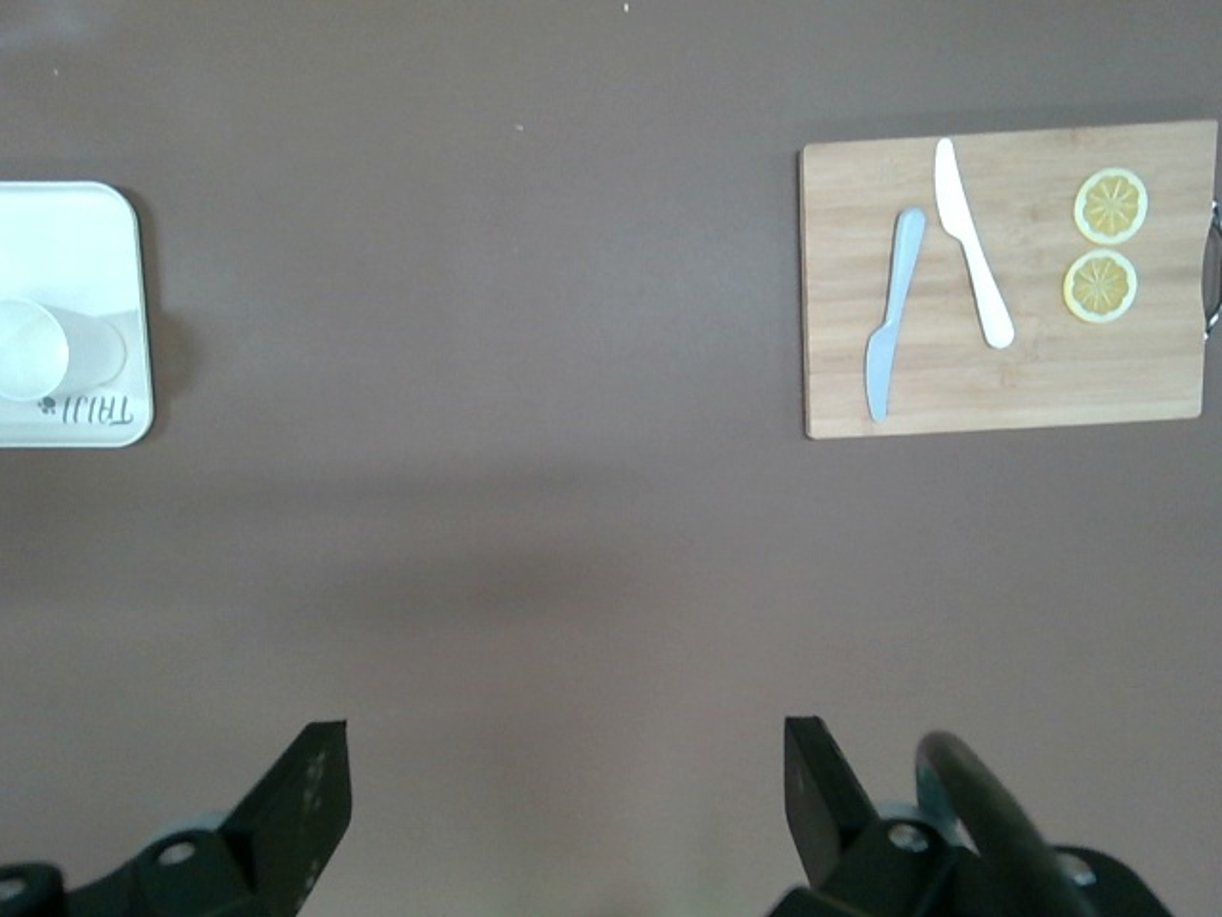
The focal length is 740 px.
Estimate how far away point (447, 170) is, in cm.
61.2
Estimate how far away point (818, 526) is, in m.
0.646
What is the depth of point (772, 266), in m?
0.618
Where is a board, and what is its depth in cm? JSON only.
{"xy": [1005, 363], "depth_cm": 61.7}
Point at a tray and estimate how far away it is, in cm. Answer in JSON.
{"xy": [75, 237], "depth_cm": 61.8}
